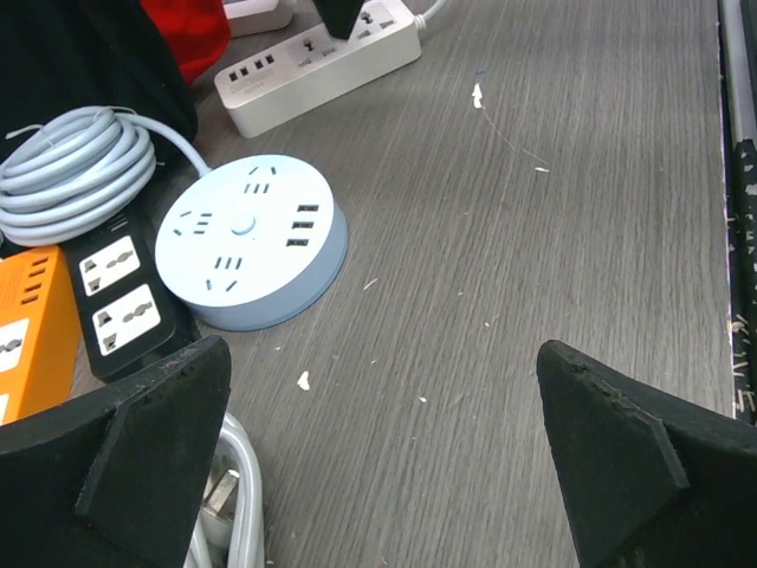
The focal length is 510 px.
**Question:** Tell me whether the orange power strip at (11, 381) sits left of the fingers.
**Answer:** yes

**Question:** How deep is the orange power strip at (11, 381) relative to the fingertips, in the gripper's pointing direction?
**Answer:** roughly 5.1 cm

